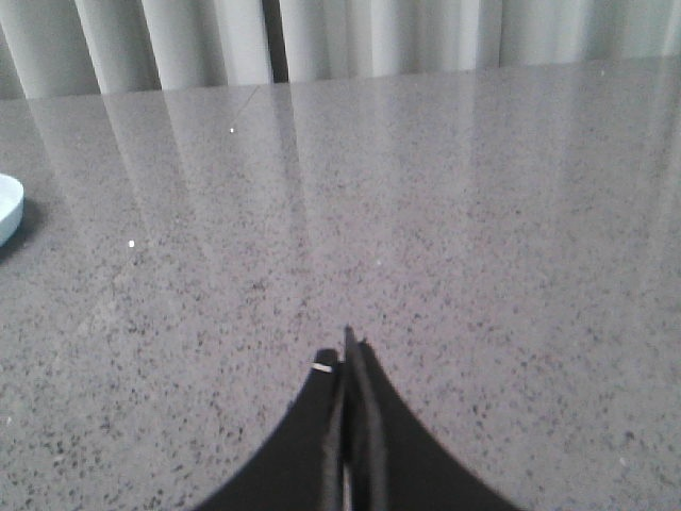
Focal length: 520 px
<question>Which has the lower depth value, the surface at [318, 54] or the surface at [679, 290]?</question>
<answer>surface at [679, 290]</answer>
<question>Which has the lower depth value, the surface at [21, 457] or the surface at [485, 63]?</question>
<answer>surface at [21, 457]</answer>
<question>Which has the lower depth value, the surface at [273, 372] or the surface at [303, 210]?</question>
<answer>surface at [273, 372]</answer>
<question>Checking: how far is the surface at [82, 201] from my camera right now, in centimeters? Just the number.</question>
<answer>39.9</answer>
